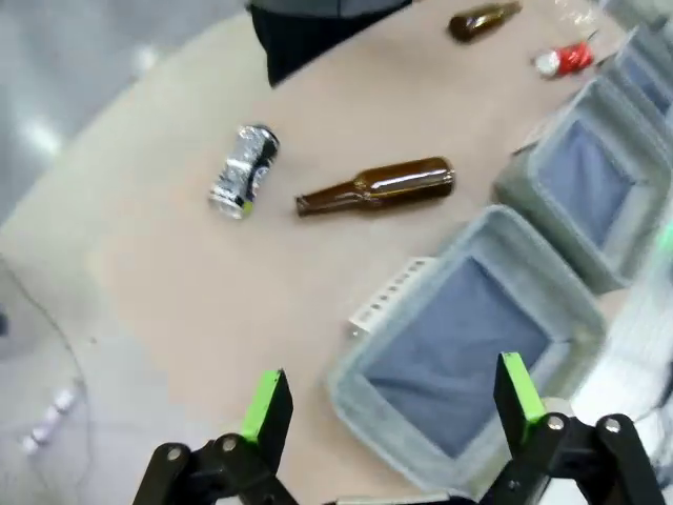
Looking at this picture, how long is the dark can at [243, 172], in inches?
4.6in
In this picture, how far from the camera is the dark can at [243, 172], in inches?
16.7in
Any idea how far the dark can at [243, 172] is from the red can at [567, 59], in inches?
22.8in
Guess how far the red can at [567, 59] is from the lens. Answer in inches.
20.2in
